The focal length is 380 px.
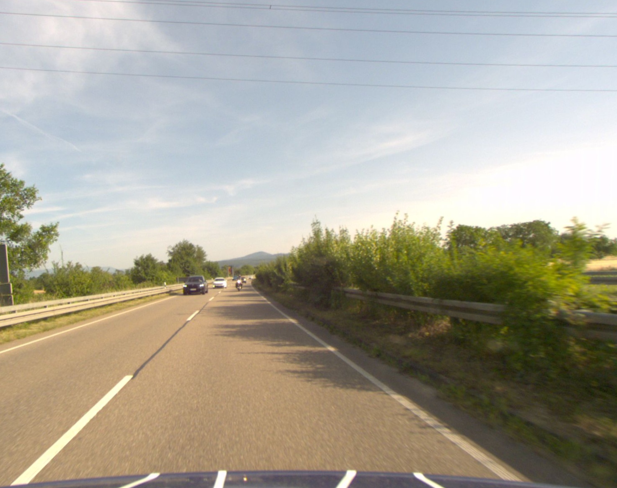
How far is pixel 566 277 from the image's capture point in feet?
18.7

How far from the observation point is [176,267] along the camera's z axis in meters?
68.0

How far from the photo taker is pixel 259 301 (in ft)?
76.7

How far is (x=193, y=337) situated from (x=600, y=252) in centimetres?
830

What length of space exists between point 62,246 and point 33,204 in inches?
471

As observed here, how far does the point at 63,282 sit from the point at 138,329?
17.7 m

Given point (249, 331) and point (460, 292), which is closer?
point (460, 292)

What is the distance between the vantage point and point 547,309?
522 cm

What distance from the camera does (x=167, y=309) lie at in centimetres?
1919

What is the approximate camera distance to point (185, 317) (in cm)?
1506

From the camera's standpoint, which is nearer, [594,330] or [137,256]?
[594,330]

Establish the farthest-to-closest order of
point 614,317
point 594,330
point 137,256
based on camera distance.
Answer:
point 137,256, point 614,317, point 594,330

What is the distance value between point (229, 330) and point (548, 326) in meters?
8.31

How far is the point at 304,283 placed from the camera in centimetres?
1762

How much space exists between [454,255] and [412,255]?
89.4 inches

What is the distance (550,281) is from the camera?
5693mm

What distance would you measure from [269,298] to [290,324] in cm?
1378

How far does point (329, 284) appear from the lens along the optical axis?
577 inches

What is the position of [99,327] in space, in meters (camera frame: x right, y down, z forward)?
(-7.35, 2.92, 12.02)

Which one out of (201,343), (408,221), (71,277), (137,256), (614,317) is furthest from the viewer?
(137,256)

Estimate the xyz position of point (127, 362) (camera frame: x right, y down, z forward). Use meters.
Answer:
(-3.66, 2.38, 6.95)

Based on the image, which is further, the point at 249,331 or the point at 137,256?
the point at 137,256

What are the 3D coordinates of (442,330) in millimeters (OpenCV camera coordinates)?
(2531, 1759, 8290)
